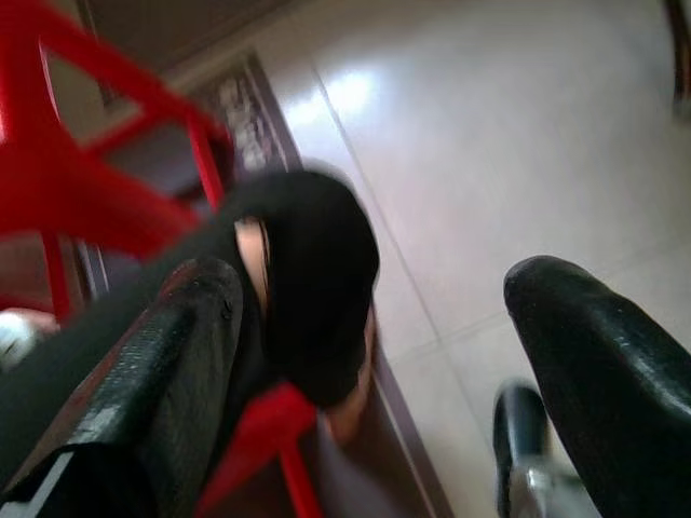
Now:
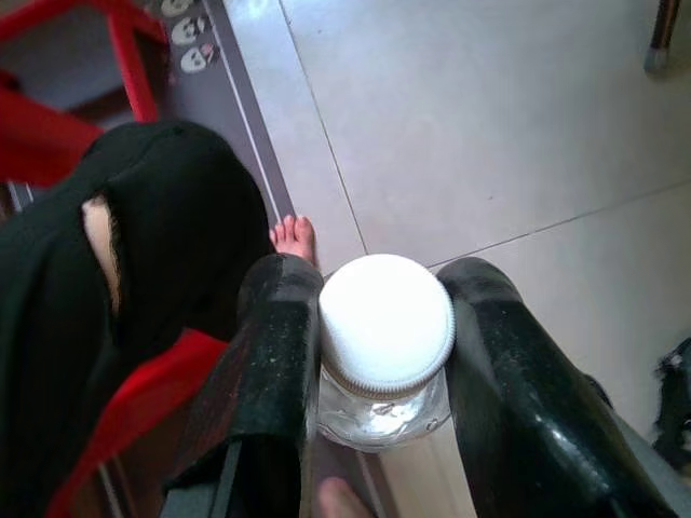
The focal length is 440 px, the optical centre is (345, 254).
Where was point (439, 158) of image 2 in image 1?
[487, 216]
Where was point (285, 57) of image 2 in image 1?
[336, 147]
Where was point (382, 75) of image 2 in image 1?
[424, 151]
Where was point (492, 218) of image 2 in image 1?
hidden
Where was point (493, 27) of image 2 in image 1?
[520, 100]
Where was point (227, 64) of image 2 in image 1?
[285, 158]
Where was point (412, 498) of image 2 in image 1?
out of view
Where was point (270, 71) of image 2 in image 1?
[323, 160]
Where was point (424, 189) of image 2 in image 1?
[477, 246]
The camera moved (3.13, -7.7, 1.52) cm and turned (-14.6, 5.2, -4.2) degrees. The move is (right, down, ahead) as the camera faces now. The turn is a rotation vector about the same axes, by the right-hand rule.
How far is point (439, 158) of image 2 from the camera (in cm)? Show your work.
Match in image 1: (487, 216)
Lens distortion: small
Without the rotation = (487, 216) rotated by (14.6, -5.2, 4.2) degrees = (457, 110)
Disparity in y = 110 - 158 = -48 px
Pixels from centre = 110 - 254 = -144 px
Depth = (focal length * move down - pixels from centre * move ahead) / disparity = (440 * (-7.7) - (-144) * 1.52) / (-48) = (-3388 - (-218.88)) / (-48) = -3169.12 / (-48) = 66.0 cm
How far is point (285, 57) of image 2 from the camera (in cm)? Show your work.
Match in image 1: (336, 147)
Lens distortion: small
Without the rotation = (336, 147) rotated by (14.6, -5.2, 4.2) degrees = (306, 14)
Disparity in y = 14 - 57 = -43 px
Pixels from centre = 14 - 254 = -240 px
Depth = (focal length * move down - pixels from centre * move ahead) / disparity = (440 * (-7.7) - (-240) * 1.52) / (-43) = (-3388 - (-364.8)) / (-43) = -3023.2 / (-43) = 70.3 cm
